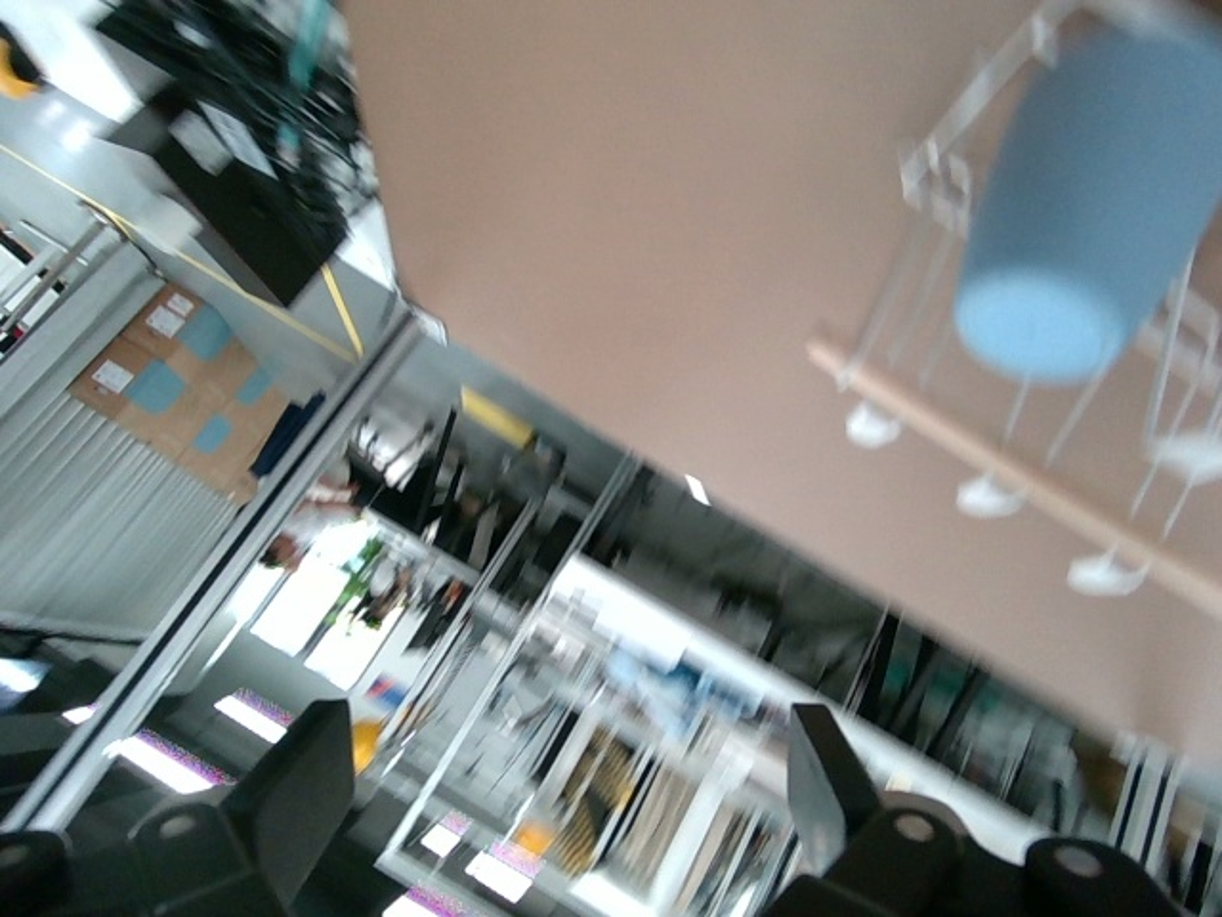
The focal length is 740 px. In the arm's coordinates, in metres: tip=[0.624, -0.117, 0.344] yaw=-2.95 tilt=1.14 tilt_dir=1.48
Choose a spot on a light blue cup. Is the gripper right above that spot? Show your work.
Light blue cup: pixel (1079, 213)
Where the gripper would land: above the picture
Offset right in the picture ≈ 0.054 m
Offset up in the picture ≈ 0.000 m
Picture right, in the arm's axes = (cos(yaw), sin(yaw)) = (cos(-2.95), sin(-2.95)) = (-0.982, -0.190)
Picture up, in the arm's axes = (-sin(yaw), cos(yaw)) = (0.190, -0.982)
Move = offset right * picture right + offset up * picture up = 0.054 * (-0.982, -0.190) + 0.000 * (0.190, -0.982) = (-0.053, -0.010) m
Goal = tip + move = (0.624, -0.117) + (-0.053, -0.010) = (0.571, -0.127) m
Length of the move = sqrt((-0.053)^2 + (-0.010)^2) = 0.054 m
Lined up (within 0.02 m)? 0.054 >= 0.02, so no
